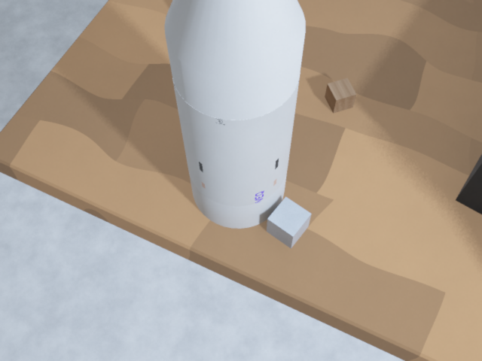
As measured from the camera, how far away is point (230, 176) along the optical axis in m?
0.38

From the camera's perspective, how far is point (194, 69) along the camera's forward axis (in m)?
0.29

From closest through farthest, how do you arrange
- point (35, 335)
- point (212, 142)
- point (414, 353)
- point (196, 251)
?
point (212, 142)
point (414, 353)
point (196, 251)
point (35, 335)

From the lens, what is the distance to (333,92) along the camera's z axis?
493 millimetres

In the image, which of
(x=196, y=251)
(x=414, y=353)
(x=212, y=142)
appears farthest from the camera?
(x=196, y=251)

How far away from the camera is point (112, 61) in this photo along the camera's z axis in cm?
53.6

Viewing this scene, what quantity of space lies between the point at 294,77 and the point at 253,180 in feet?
0.30

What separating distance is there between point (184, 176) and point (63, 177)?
10.0cm

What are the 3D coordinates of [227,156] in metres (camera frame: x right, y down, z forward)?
(-0.008, -0.015, 0.357)

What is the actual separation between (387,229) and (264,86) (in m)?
0.20

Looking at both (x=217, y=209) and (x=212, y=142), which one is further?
(x=217, y=209)

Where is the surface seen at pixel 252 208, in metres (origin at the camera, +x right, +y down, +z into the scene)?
(0.009, 0.021, 0.425)

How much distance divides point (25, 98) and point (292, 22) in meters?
1.45

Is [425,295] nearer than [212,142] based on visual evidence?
No

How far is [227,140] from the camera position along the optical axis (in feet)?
1.11

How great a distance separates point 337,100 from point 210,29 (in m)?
0.23

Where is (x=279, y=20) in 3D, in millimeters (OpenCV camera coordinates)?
(19, -78, 280)

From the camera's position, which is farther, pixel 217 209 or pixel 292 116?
pixel 217 209

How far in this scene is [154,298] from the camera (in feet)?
4.30

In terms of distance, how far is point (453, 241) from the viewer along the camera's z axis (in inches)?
17.57

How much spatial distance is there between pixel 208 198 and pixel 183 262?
0.95 metres

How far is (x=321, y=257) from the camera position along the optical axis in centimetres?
44.1

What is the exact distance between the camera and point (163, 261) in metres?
1.35
